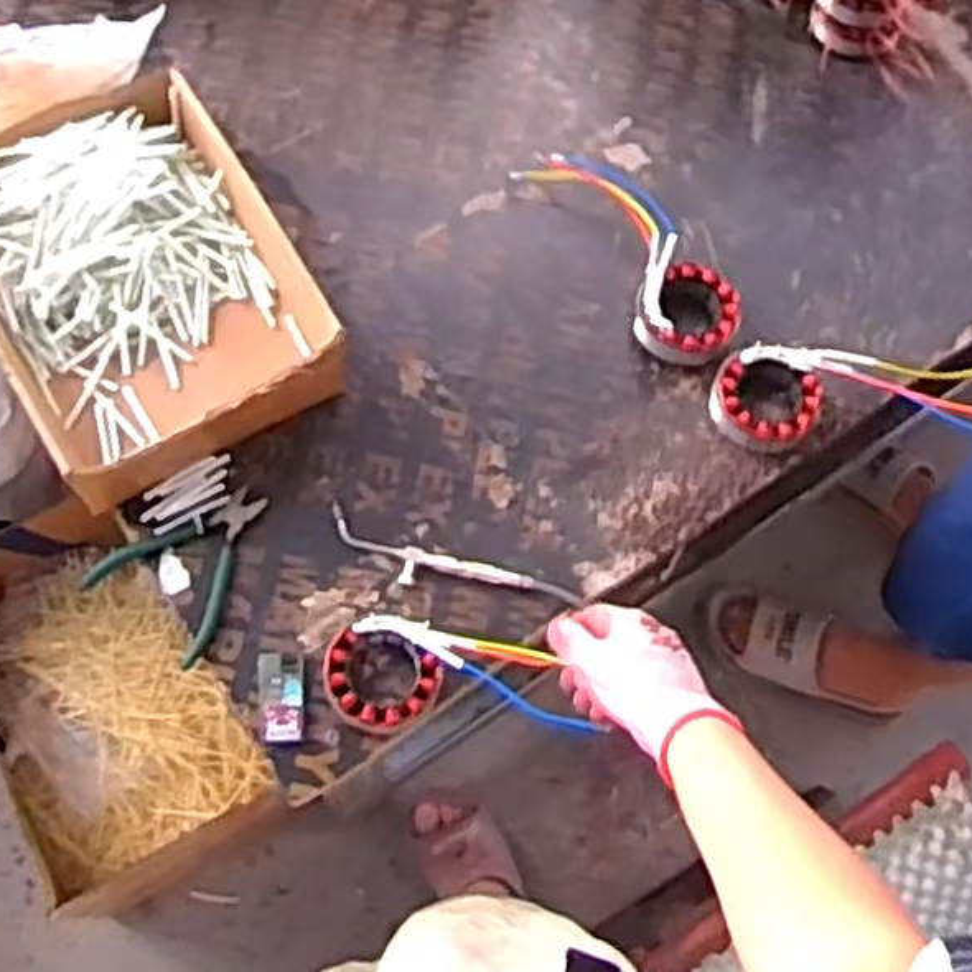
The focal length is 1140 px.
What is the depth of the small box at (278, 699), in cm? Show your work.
Edges: (277, 652), (282, 746)
Physical size across the line of sight ≈ 7.2 cm
Apparent size = √((282 − 277)² + (746 − 652)²) = 94 px
Distance = focal length × physical size ÷ apparent size = 1140 × 7.2 ÷ 94 = 87.3 cm
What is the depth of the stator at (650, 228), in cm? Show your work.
Edges: (554, 153), (717, 359)
Physical size across the line of sight ≈ 23.6 cm
Apparent size = √((717 − 554)² + (359 − 153)²) = 263 px
Distance = focal length × physical size ÷ apparent size = 1140 × 23.6 ÷ 263 = 102.3 cm
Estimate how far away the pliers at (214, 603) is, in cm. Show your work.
Edges: (83, 588), (267, 499)
Physical size across the line of sight ≈ 16.3 cm
Apparent size = √((267 − 83)² + (588 − 499)²) = 204 px
Distance = focal length × physical size ÷ apparent size = 1140 × 16.3 ÷ 204 = 91.1 cm
